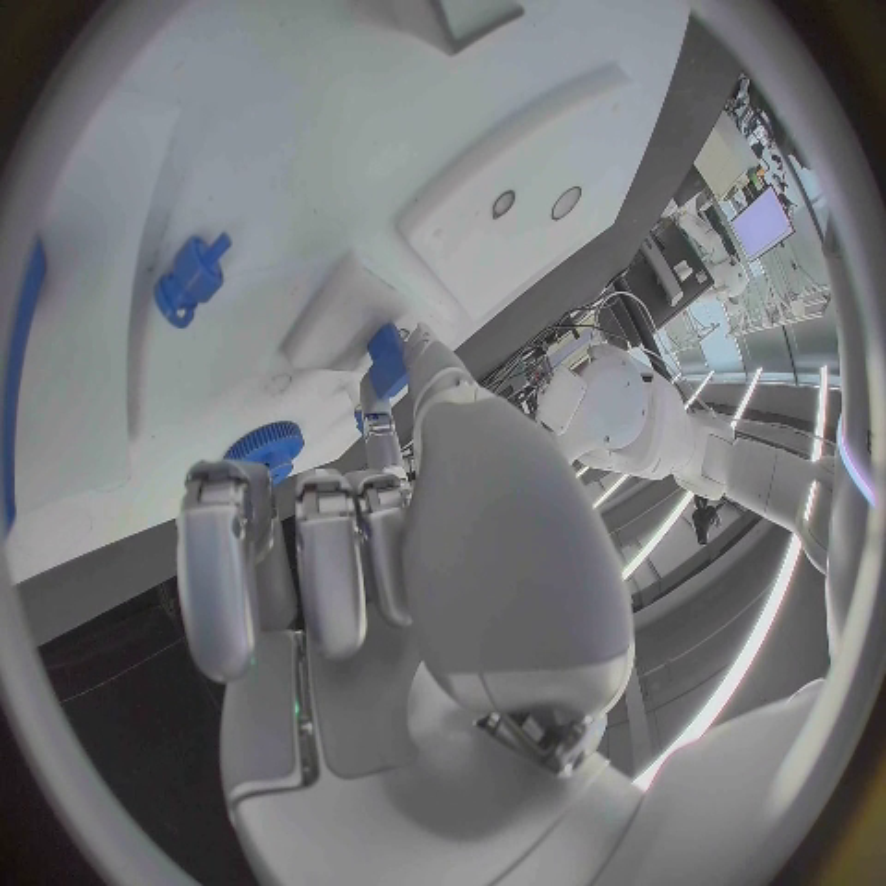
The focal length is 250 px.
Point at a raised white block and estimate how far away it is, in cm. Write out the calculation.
Location: (347, 314)
Edge pixels: (293, 369), (380, 278)
Apparent size = √((380 - 293)² + (369 - 278)²) = 126 px
Physical size ≈ 5.2 cm
Distance from the camera = focal length × physical size / apparent size = 250 × 5.2 / 126 = 10.3 cm
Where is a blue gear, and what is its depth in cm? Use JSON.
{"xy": [268, 449], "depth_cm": 13.9}
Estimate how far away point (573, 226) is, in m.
0.126
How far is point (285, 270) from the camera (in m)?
0.068
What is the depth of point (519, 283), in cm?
16.8
